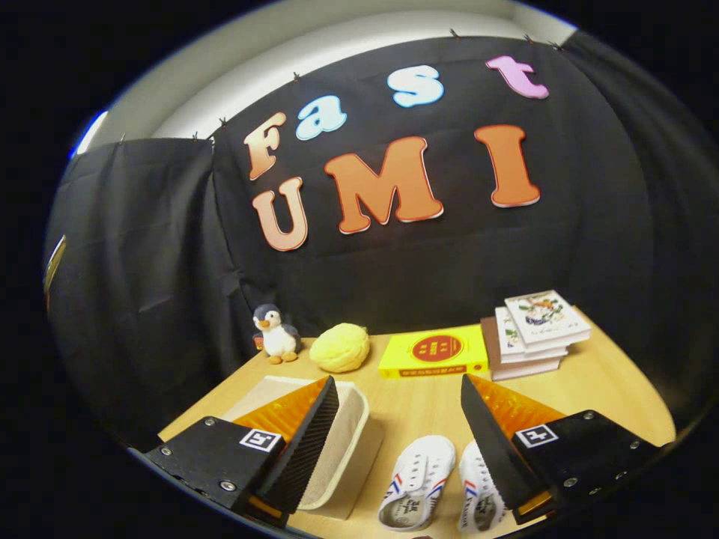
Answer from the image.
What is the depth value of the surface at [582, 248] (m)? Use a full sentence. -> The estimated depth of the surface at [582, 248] from the camera is 0.557 m.
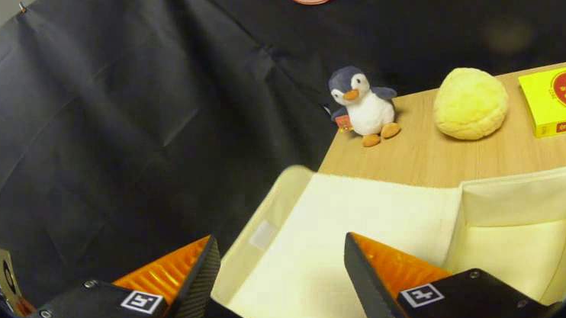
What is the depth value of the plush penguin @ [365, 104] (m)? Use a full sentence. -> The estimated depth of the plush penguin @ [365, 104] from the camera is 0.579 m.
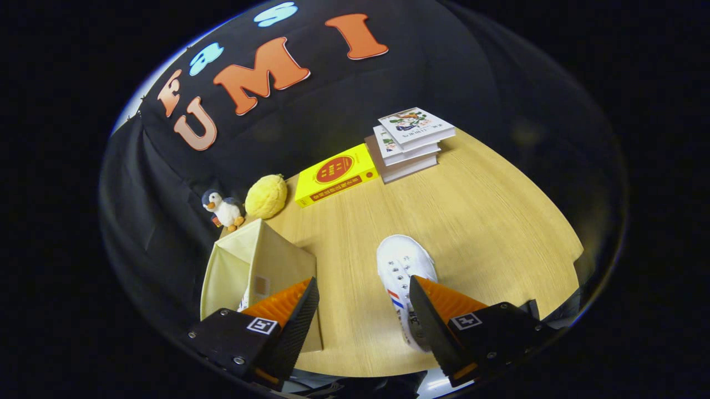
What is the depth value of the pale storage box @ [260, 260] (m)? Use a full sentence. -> The estimated depth of the pale storage box @ [260, 260] from the camera is 0.229 m.
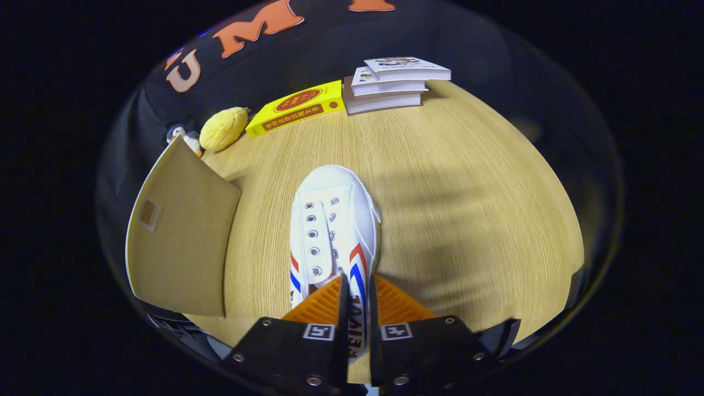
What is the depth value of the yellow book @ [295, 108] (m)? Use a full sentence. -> The estimated depth of the yellow book @ [295, 108] from the camera is 0.343 m.
